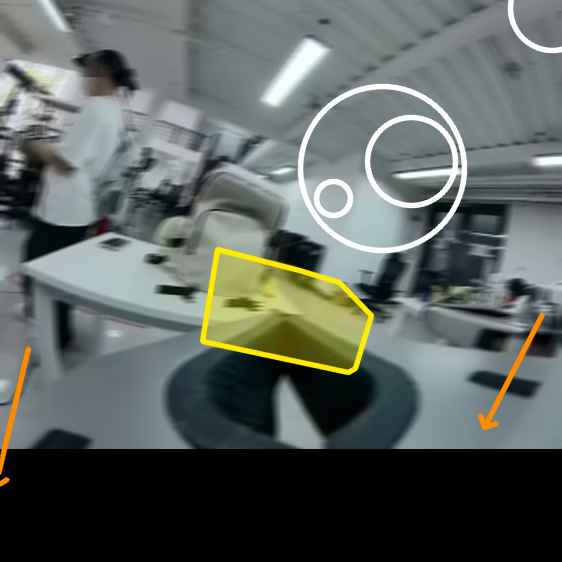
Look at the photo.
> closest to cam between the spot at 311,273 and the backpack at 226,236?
the backpack at 226,236
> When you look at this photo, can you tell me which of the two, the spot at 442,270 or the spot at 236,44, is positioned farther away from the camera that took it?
the spot at 236,44
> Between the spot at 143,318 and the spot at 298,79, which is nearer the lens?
the spot at 143,318
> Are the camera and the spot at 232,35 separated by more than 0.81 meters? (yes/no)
yes
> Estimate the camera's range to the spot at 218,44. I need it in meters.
1.90 meters
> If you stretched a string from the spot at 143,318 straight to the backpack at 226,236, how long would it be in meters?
0.33 meters
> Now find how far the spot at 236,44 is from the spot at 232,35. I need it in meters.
0.16 meters
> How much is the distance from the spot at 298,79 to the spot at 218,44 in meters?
1.11 meters
